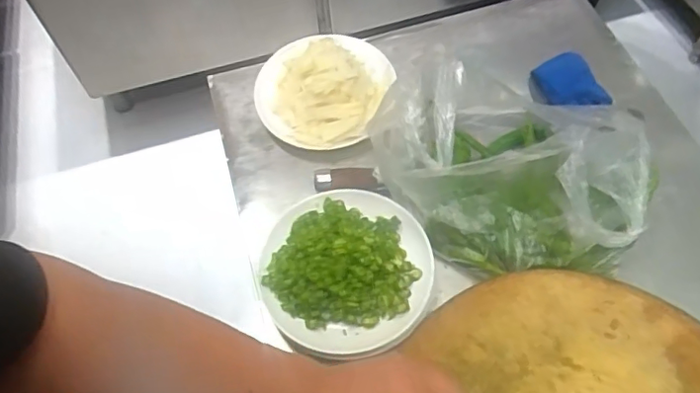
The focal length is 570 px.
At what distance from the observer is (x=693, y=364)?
514 millimetres

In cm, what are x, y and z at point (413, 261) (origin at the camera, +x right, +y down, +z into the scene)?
(7.3, 7.4, 64.5)

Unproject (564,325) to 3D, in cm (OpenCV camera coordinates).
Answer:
(20.7, 12.5, 54.6)

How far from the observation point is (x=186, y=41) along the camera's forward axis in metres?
1.57

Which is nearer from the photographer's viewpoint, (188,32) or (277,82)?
(277,82)

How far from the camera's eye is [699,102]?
1.80 m

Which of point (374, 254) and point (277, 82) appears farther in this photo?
point (277, 82)

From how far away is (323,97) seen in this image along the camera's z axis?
29.07 inches

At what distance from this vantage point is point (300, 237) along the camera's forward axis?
0.66m

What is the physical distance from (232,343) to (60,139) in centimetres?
189.8

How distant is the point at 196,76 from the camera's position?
5.871ft

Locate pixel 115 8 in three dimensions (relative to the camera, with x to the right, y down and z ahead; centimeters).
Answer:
(-61.2, -49.1, 147.5)

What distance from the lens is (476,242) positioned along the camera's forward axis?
63.0 centimetres

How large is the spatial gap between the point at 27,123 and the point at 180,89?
0.68m

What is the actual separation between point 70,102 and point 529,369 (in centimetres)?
199.8

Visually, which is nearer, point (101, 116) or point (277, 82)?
point (277, 82)

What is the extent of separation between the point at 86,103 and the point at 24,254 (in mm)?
1889

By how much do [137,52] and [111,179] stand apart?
444 millimetres

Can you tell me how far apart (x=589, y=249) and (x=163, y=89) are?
1578mm

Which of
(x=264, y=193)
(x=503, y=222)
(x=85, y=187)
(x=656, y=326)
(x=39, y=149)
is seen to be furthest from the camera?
(x=39, y=149)

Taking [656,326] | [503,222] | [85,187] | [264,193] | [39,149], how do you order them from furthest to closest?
1. [39,149]
2. [85,187]
3. [264,193]
4. [503,222]
5. [656,326]

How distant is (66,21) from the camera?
1536mm

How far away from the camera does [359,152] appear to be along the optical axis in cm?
75.5
